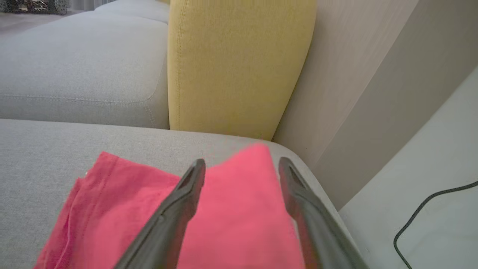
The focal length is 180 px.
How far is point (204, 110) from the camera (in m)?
0.442
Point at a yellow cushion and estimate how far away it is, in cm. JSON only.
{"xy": [239, 41], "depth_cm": 35.4}
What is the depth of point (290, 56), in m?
0.395
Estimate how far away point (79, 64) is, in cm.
47.1
